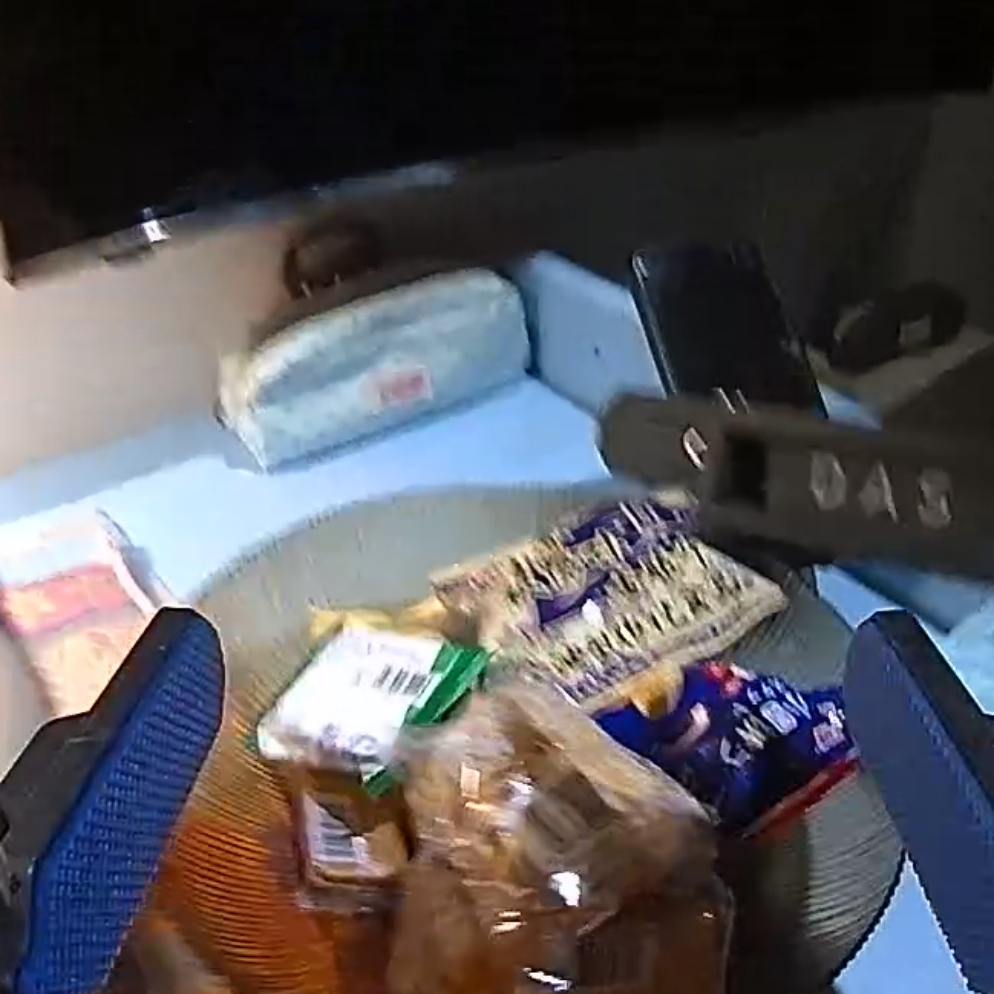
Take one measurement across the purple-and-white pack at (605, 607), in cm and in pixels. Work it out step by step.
Actual size ≈ 9.7 cm
Edges: (486, 655), (731, 557)
Size in pixels = √((731 − 486)² + (655 − 557)²) = 264 px
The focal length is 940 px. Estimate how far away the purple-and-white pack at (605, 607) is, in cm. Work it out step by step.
Distance = focal length × actual size ÷ size in pixels = 940 × 9.7 ÷ 264 = 34.5 cm
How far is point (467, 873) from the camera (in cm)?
22.2
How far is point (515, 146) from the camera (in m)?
0.540
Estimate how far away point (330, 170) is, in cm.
46.8
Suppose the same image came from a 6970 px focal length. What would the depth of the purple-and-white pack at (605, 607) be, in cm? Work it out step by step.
Distance = focal length × actual size ÷ size in pixels = 6970 × 9.7 ÷ 264 = 256.1 cm
